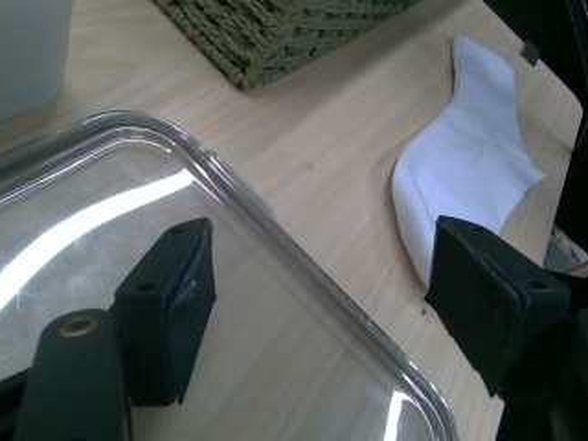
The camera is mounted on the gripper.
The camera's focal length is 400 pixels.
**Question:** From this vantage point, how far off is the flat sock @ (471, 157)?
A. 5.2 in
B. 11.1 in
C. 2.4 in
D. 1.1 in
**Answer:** B

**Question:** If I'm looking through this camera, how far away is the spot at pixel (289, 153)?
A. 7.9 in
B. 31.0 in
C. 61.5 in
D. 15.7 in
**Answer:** A

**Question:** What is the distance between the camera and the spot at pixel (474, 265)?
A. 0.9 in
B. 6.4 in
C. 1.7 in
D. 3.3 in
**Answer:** D

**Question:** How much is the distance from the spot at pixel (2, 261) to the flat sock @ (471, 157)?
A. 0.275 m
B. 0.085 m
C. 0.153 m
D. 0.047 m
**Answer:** A

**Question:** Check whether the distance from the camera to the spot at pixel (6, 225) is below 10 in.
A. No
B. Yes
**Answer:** B

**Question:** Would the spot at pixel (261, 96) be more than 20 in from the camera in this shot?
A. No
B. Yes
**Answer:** A

